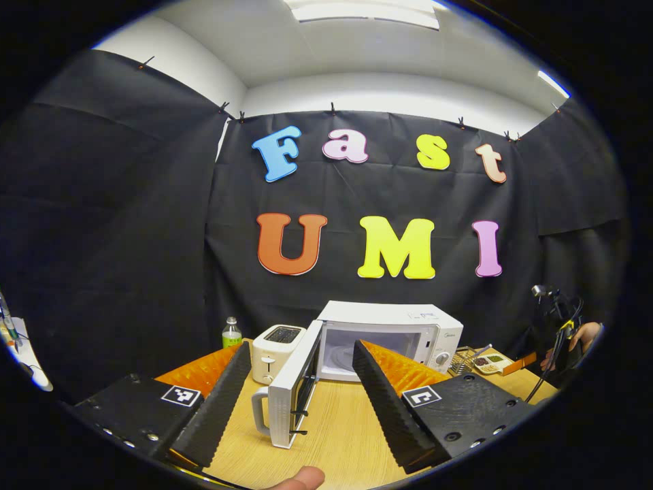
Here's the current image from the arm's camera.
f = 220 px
Comparing the white toaster at pixel (x=277, y=350) and the spot at (x=139, y=246), the smaller distance from the camera belongs to the white toaster at pixel (x=277, y=350).
The small green-capped bottle at pixel (x=231, y=334) and the white microwave at pixel (x=393, y=337) are 465mm apart.
The small green-capped bottle at pixel (x=231, y=334) sits 523mm from the camera.
Measured in 3D, the distance from the white toaster at pixel (x=277, y=350) to the spot at (x=235, y=288) is 518mm.
Checking the white microwave at pixel (x=393, y=337) against the spot at (x=235, y=288), the farther from the camera turns out to be the spot at (x=235, y=288).
The scene depth at the spot at (x=199, y=395) is 57mm.
Of the two, the spot at (x=245, y=329) and the spot at (x=363, y=312), the farther is the spot at (x=245, y=329).
